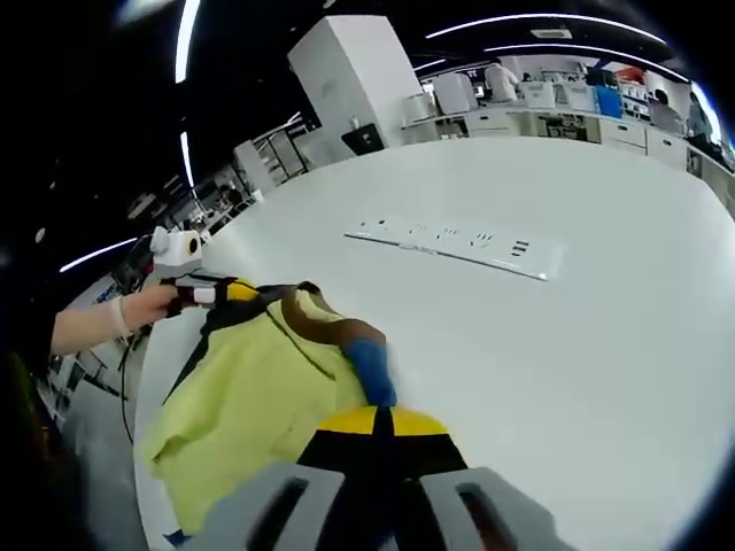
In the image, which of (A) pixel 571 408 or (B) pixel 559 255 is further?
(B) pixel 559 255

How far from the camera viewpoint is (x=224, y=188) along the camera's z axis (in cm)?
444.5

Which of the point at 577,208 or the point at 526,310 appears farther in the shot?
the point at 577,208

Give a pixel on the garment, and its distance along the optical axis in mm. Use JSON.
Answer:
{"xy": [258, 396], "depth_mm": 178}

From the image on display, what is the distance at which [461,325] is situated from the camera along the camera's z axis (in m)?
0.17

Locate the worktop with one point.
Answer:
(597,344)

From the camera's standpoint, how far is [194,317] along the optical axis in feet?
1.31

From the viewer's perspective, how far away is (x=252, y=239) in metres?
0.63

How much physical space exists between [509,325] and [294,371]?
0.564 feet

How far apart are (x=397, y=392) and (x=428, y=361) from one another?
1.18 inches

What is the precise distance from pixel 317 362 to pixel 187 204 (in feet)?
20.59

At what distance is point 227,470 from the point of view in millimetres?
127

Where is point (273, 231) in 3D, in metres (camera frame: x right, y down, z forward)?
(-0.273, -0.165, 0.573)

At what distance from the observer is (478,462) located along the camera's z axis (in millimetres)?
99

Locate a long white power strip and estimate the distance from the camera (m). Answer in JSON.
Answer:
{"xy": [459, 245], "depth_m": 0.238}

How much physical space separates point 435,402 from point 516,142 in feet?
2.18

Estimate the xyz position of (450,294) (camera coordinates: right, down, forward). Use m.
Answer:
(0.059, 0.000, 0.196)

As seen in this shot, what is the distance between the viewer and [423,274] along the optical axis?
228 millimetres

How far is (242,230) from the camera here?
2.706 ft

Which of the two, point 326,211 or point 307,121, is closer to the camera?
point 326,211
